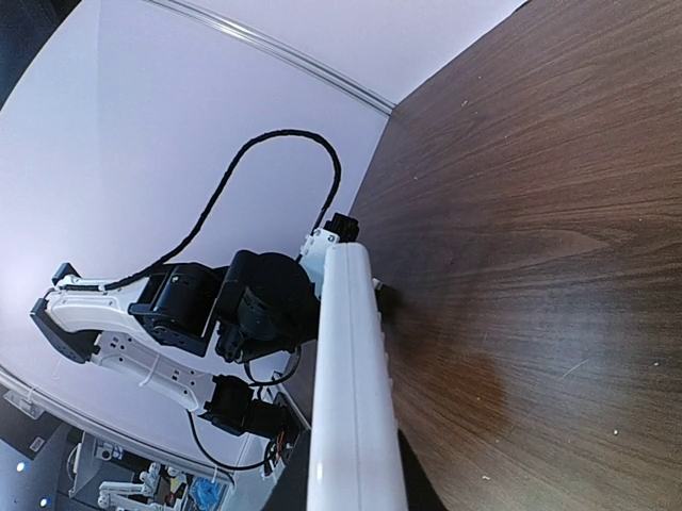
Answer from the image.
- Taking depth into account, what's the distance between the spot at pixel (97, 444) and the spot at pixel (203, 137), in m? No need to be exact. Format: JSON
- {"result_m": 0.89}
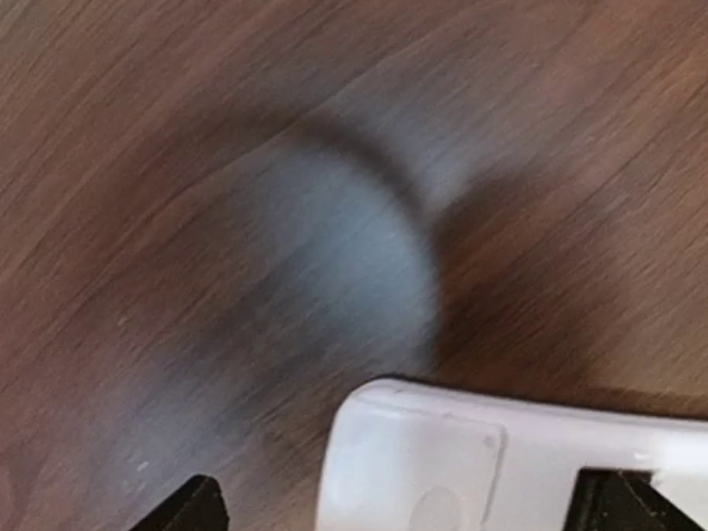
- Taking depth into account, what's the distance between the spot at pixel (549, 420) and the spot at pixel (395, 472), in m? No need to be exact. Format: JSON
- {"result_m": 0.03}
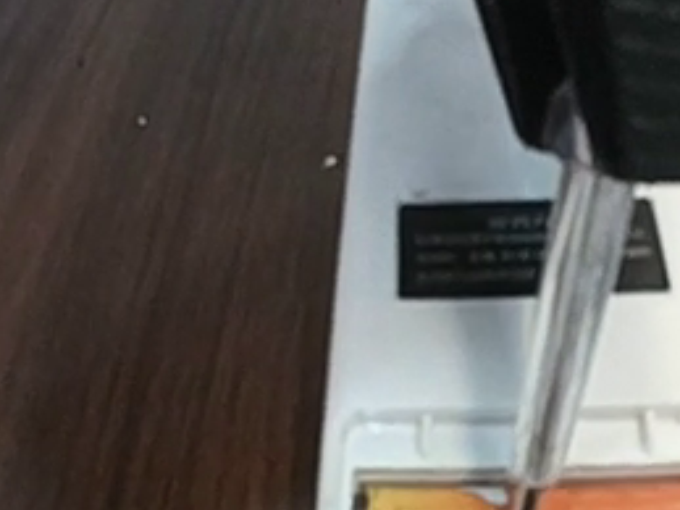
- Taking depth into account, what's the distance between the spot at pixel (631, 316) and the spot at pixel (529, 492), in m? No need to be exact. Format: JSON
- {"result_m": 0.03}
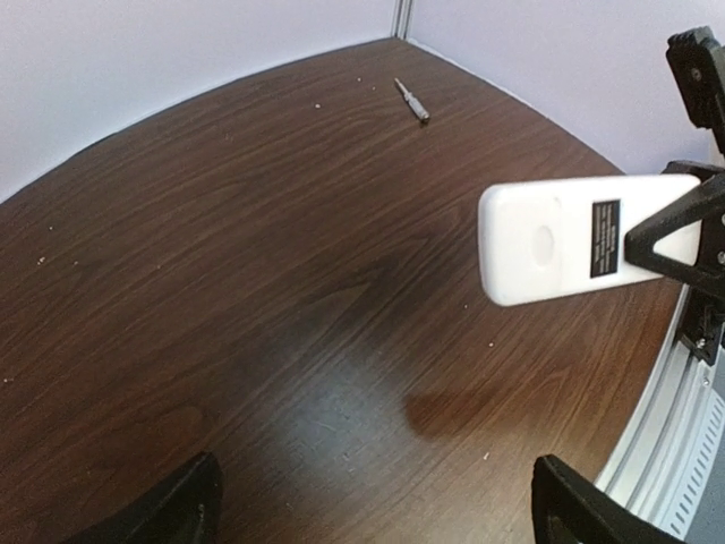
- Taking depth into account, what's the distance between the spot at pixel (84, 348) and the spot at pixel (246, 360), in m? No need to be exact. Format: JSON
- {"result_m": 0.16}
